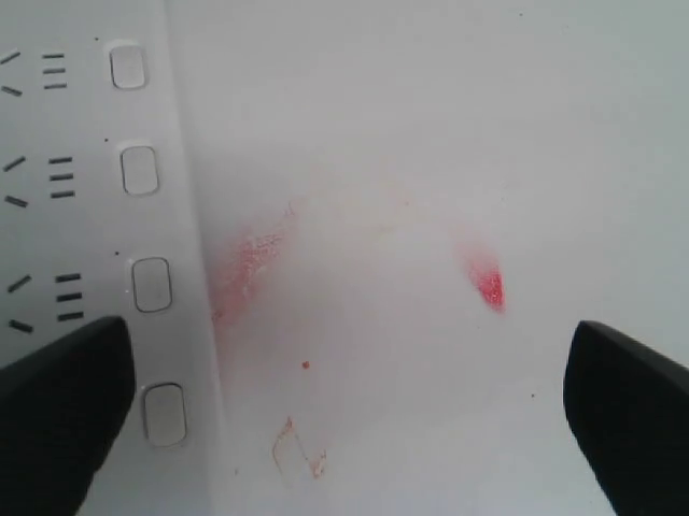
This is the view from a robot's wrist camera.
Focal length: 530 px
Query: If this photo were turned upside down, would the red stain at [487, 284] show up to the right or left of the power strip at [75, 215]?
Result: Left
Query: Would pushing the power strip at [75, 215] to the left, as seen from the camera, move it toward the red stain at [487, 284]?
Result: No
